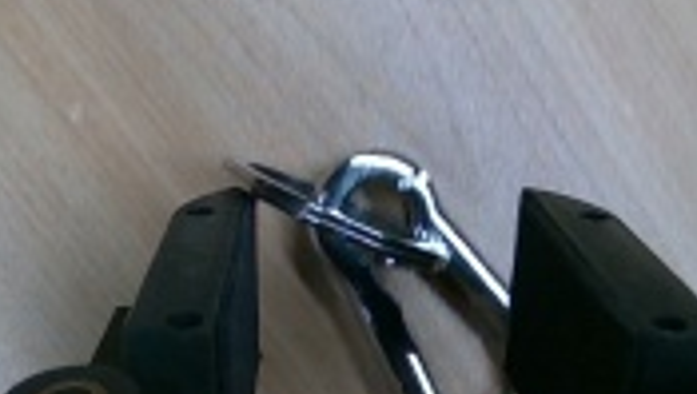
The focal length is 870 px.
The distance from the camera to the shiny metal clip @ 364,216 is 122 mm.
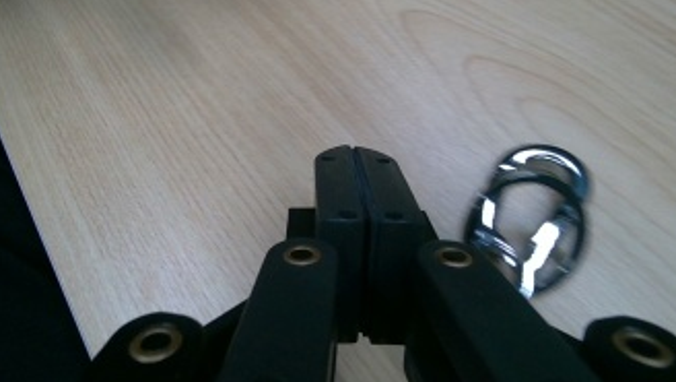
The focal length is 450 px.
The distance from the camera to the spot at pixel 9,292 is 122 mm.
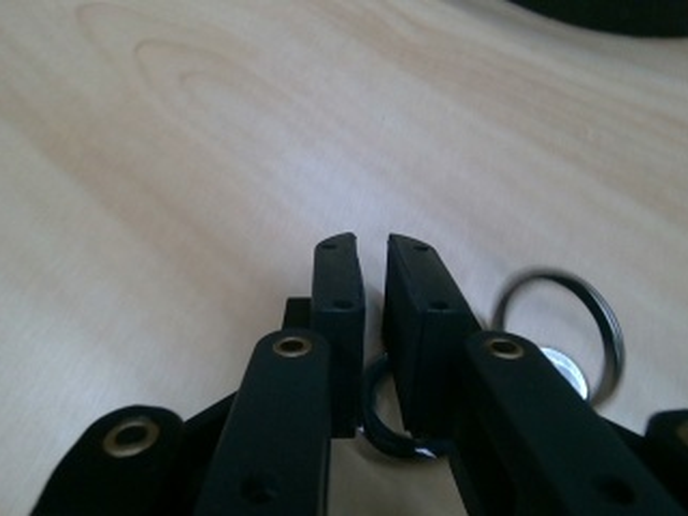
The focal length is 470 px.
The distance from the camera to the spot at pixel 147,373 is 104 mm.
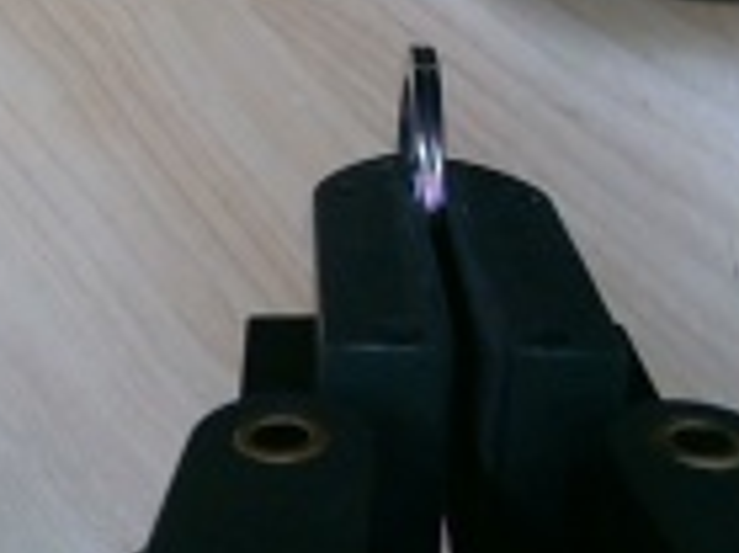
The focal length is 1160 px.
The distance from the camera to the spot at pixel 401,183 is 111 mm.
